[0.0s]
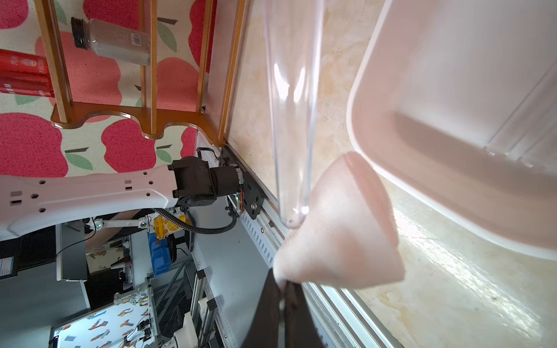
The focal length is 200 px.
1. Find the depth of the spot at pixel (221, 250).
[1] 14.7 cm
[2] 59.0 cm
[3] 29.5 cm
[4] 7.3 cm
2
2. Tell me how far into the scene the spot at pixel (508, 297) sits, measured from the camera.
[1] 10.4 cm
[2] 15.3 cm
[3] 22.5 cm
2
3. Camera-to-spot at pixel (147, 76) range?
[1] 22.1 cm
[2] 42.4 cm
2
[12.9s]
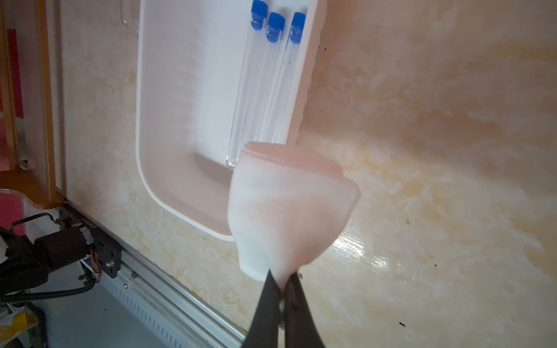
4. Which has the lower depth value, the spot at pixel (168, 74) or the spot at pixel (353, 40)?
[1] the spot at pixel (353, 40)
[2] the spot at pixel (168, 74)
1
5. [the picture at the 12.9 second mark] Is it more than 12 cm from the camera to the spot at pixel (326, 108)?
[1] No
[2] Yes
2
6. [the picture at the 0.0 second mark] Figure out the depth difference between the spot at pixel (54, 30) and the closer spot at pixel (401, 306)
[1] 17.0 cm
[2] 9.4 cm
2
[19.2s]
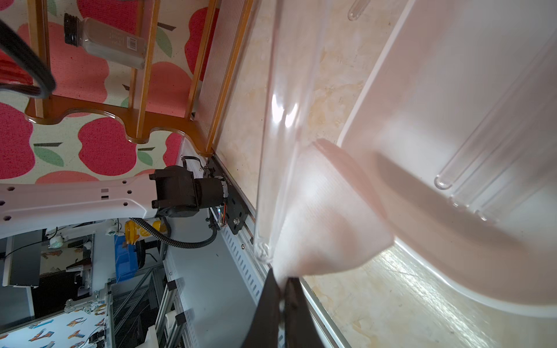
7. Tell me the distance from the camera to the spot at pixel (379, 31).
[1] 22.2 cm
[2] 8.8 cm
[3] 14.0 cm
1
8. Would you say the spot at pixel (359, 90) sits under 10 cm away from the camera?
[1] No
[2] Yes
1
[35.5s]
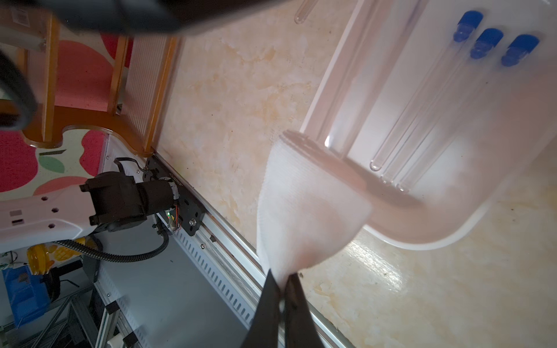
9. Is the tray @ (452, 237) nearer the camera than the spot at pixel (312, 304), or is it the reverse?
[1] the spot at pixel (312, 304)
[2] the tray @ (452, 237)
2
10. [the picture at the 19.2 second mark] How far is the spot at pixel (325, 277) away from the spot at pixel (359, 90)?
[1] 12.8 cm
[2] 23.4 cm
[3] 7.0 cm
2
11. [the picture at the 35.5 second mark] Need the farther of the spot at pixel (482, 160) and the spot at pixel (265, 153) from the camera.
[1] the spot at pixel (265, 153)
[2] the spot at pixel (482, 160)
1
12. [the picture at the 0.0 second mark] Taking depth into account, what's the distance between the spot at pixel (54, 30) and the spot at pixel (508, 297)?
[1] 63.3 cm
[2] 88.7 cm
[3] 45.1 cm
1
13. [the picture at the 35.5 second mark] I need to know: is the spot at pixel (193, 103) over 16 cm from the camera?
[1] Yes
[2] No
1
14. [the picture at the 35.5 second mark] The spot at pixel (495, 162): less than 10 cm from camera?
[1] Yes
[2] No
2
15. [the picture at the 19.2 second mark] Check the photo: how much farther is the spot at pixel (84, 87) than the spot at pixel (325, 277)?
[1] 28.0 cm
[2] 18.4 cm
2
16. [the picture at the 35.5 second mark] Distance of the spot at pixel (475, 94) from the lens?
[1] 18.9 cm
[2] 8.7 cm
1
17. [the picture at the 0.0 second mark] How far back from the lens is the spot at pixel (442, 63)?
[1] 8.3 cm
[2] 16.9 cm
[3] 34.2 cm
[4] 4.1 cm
2
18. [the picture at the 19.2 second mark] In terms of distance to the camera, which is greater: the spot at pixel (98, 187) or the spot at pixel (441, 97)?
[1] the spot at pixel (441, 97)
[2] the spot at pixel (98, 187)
2
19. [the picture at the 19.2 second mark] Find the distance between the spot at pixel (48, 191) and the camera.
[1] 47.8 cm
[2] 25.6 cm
2
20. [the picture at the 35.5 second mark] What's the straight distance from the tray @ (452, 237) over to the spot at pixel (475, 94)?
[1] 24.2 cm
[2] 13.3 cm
2
